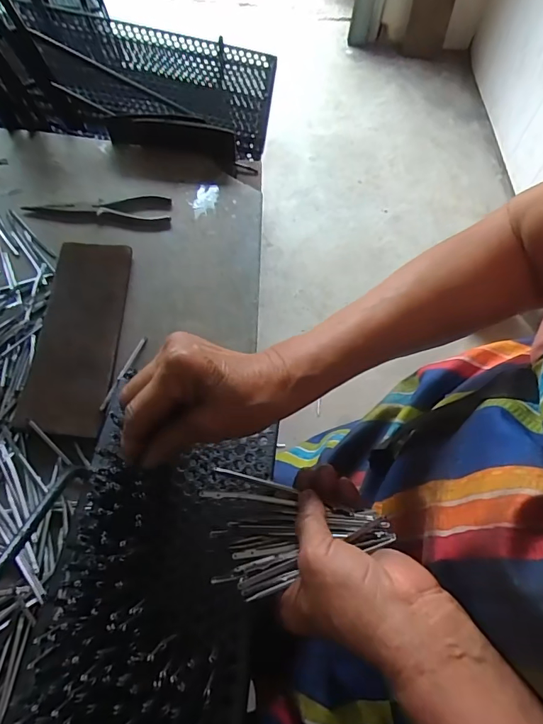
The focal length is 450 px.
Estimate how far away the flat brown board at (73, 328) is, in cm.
50.1
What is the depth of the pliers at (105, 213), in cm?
60.5
